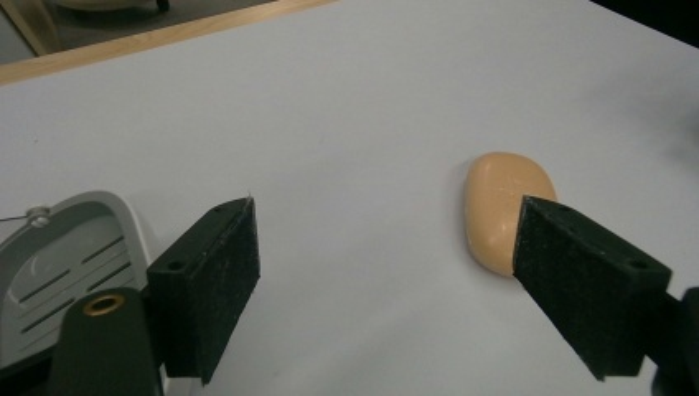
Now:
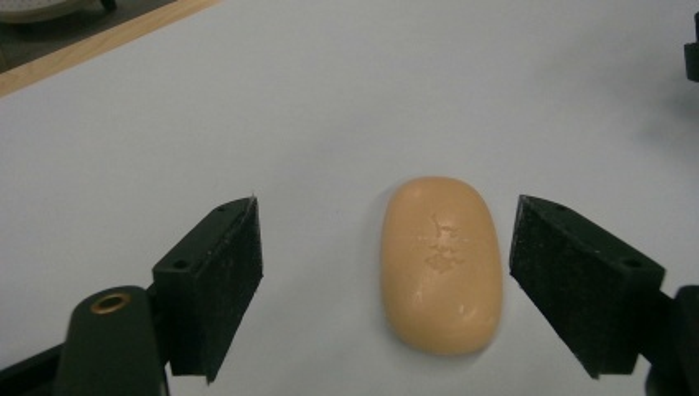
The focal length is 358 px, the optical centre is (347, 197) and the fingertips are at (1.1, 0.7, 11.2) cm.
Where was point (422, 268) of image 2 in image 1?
[504, 213]
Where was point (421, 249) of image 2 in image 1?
[502, 199]
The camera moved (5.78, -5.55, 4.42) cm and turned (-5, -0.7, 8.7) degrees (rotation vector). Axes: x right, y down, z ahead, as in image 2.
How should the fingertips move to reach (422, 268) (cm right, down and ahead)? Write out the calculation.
Match in image 1: (504, 213)
Lens distortion: small
Corrected for the turn = (504, 213) rotated by (5, 0.7, -8.7) degrees = (508, 157)
Shift in y = 157 - 268 = -111 px
Pixels from centre = 157 - 197 = -40 px
Depth = (focal length * move down - pixels from centre * move ahead) / shift = (358 * (-5.55) - (-40) * 4.42) / (-111) = (-1986.9 - (-176.8)) / (-111) = -1810.1 / (-111) = 16.3 cm
Right of the camera = (x - centre x) * depth / focal length = (422 - 347) * 16.3 / 358 = 3.4 cm
Down from the camera = (y - centre y) * depth / focal length = (268 - 197) * 16.3 / 358 = 3.2 cm
Offset = (right, down, depth) - fingertips = (3.4, 3.2, 16.3) - (1.1, 0.7, 11.2) = (2.3, 2.5, 5.1) cm
Between the fingers? no
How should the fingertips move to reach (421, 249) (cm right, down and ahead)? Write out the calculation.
Match in image 1: (502, 199)
Lens distortion: small
Corrected for the turn = (502, 199) rotated by (5, 0.7, -8.7) degrees = (504, 144)
Shift in y = 144 - 249 = -105 px
Pixels from centre = 144 - 197 = -53 px
Depth = (focal length * move down - pixels from centre * move ahead) / shift = (358 * (-5.55) - (-53) * 4.42) / (-105) = (-1986.9 - (-234.26)) / (-105) = -1752.64 / (-105) = 16.7 cm
Right of the camera = (x - centre x) * depth / focal length = (421 - 347) * 16.7 / 358 = 3.5 cm
Down from the camera = (y - centre y) * depth / focal length = (249 - 197) * 16.7 / 358 = 2.4 cm
Offset = (right, down, depth) - fingertips = (3.5, 2.4, 16.7) - (1.1, 0.7, 11.2) = (2.4, 1.7, 5.5) cm
Between the fingers? no
